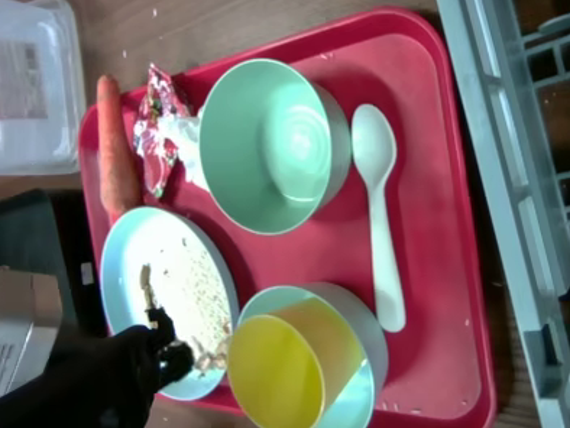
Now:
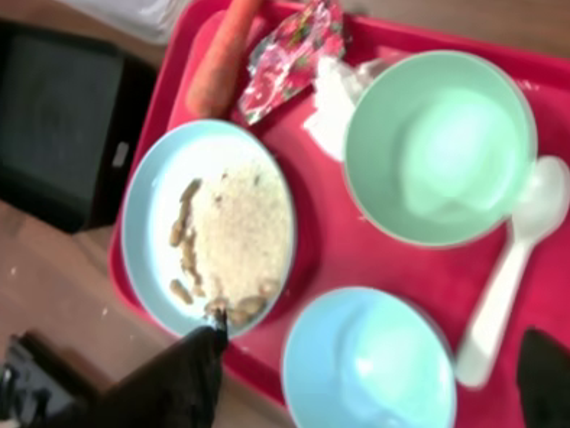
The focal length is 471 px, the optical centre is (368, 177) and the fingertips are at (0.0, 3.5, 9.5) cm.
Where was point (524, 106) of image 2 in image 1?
[307, 79]
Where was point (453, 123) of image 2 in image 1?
[288, 118]
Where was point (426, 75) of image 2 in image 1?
[235, 94]
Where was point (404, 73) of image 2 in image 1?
[216, 101]
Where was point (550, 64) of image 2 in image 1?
[322, 31]
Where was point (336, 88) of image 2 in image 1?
[184, 139]
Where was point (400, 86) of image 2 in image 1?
[220, 112]
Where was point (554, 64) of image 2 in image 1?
[324, 30]
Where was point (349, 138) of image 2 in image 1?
[205, 173]
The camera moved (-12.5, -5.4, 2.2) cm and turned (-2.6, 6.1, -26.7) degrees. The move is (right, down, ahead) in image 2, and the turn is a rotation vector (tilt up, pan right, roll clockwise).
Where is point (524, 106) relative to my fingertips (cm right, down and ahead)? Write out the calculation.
Same point in image 1: (307, 79)
Lens distortion: small
Corrected for the turn = (307, 79) rotated by (2.6, -6.1, 26.7) degrees = (313, 27)
Shift in x = 313 - 524 = -211 px
Pixels from centre = 313 - 368 = -55 px
Depth = (focal length * move right - pixels from centre * move ahead) / shift = (471 * (-12.5) - (-55) * 2.2) / (-211) = (-5887.5 - (-121)) / (-211) = -5766.5 / (-211) = 27.3 cm
Right of the camera = (x - centre x) * depth / focal length = (524 - 368) * 27.3 / 471 = 9.0 cm
Down from the camera = (y - centre y) * depth / focal length = (106 - 177) * 27.3 / 471 = -4.1 cm
From the fingertips = (right, down, depth) - fingertips = (9.0, -4.1, 27.3) - (0.0, 3.5, 9.5) = (9.0, -7.6, 17.8) cm
Would closing now pinch that exact spot? no
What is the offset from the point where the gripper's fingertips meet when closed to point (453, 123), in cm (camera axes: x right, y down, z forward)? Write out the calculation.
Same point in image 1: (288, 118)
Lens distortion: small
Corrected for the turn = (288, 118) rotated by (2.6, -6.1, 26.7) degrees = (278, 53)
Shift in x = 278 - 453 = -175 px
Pixels from centre = 278 - 368 = -90 px
Depth = (focal length * move right - pixels from centre * move ahead) / shift = (471 * (-12.5) - (-90) * 2.2) / (-175) = (-5887.5 - (-198)) / (-175) = -5689.5 / (-175) = 32.5 cm
Right of the camera = (x - centre x) * depth / focal length = (453 - 368) * 32.5 / 471 = 5.9 cm
Down from the camera = (y - centre y) * depth / focal length = (123 - 177) * 32.5 / 471 = -3.7 cm
From the fingertips = (right, down, depth) - fingertips = (5.9, -3.7, 32.5) - (0.0, 3.5, 9.5) = (5.9, -7.2, 23.0) cm
Would closing now pinch that exact spot? no
